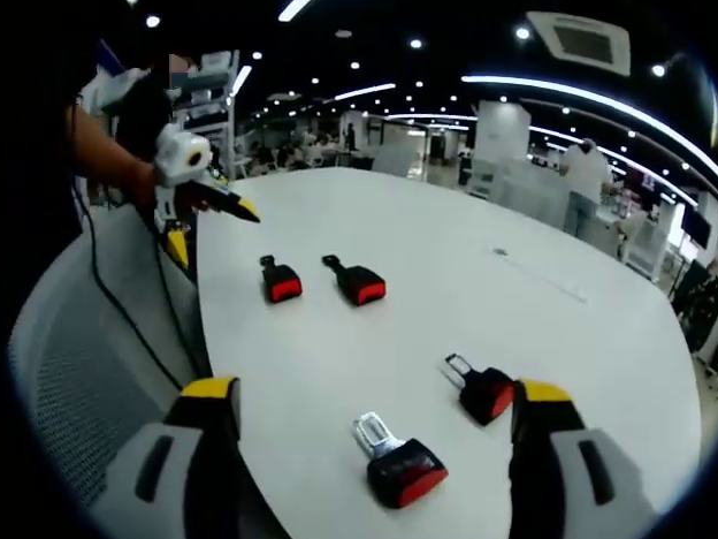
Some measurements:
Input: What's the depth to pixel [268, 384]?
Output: 21.7cm
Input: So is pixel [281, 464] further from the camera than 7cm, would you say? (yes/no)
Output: yes
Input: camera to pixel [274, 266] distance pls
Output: 38.4cm
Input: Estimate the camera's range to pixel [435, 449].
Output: 16.0cm
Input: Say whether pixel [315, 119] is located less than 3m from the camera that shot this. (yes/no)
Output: no
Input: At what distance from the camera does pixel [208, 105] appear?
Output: 161.3cm
